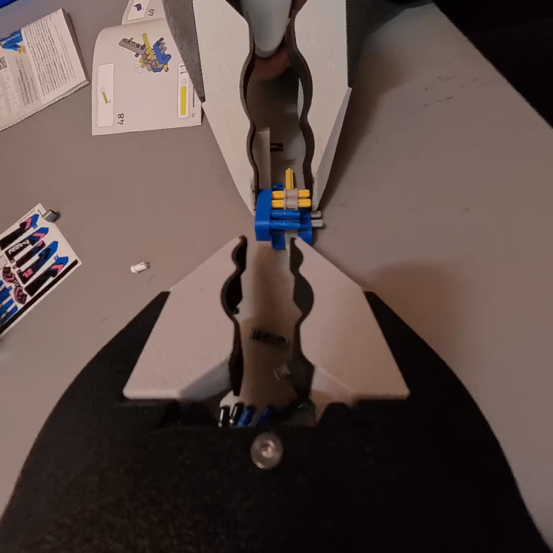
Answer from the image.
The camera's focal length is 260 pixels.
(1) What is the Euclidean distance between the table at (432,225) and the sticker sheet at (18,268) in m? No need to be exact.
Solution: 0.29 m
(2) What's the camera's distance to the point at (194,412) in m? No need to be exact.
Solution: 0.06 m
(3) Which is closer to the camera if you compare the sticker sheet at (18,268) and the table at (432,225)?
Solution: the table
